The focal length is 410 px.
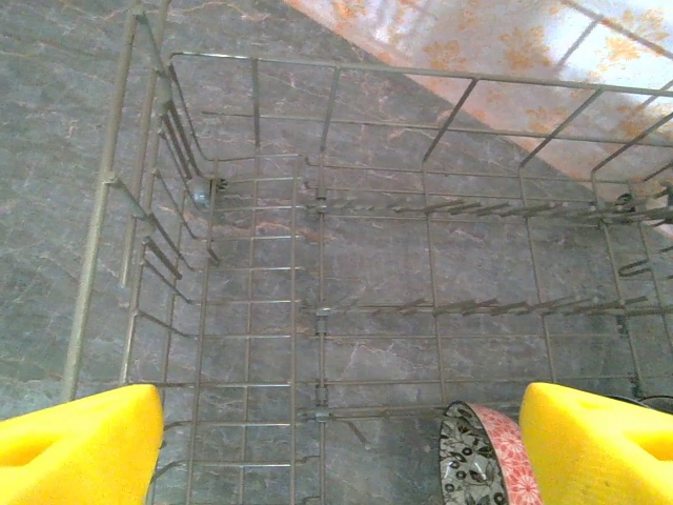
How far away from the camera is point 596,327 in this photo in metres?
0.44

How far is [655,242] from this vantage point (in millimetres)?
489

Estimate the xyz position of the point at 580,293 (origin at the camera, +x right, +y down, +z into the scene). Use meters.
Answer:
(0.266, 0.049, 0.451)

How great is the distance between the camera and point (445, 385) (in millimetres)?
393

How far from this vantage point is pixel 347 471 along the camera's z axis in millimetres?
360

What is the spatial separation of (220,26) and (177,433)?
461mm

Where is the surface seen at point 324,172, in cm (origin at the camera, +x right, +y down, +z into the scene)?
(-1.8, -8.6, 45.8)

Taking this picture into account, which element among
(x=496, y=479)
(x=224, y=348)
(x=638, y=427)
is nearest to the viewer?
(x=638, y=427)

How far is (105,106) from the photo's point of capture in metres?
0.45

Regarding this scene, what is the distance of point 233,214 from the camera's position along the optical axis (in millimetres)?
425

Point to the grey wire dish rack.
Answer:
(463, 308)

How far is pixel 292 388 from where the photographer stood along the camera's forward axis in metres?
0.36

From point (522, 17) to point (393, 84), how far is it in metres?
0.16

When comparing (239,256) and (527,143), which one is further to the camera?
(527,143)

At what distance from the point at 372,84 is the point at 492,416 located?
397mm

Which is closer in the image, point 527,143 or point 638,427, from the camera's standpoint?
point 638,427

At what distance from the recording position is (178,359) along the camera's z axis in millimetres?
372

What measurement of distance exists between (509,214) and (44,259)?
0.48 metres
